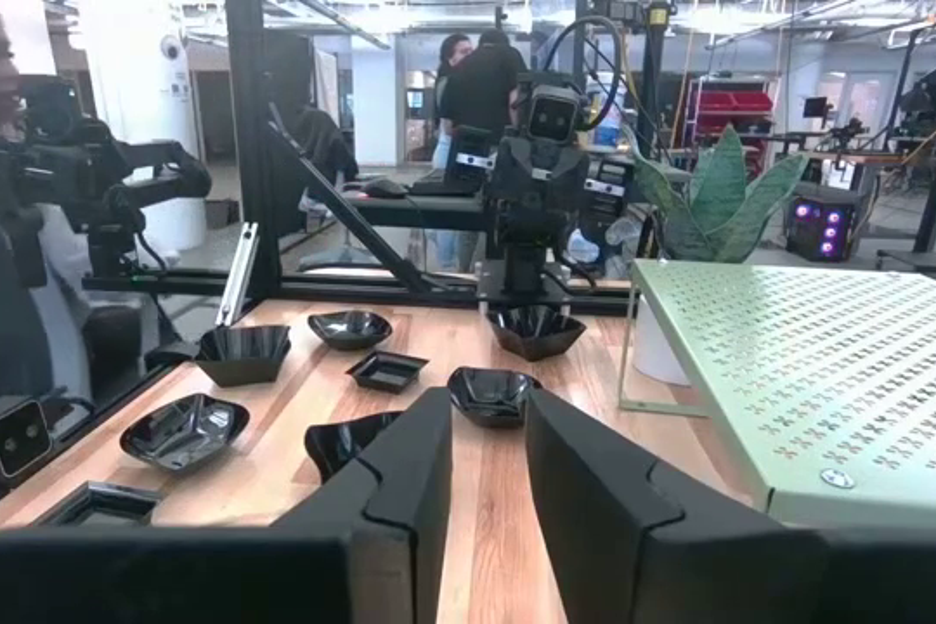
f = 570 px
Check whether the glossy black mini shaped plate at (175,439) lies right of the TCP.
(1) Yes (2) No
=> 2
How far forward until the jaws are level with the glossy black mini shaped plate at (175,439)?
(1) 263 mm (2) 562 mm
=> 1
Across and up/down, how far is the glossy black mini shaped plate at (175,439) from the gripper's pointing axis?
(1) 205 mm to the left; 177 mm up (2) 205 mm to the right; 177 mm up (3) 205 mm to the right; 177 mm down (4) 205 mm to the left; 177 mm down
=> 4
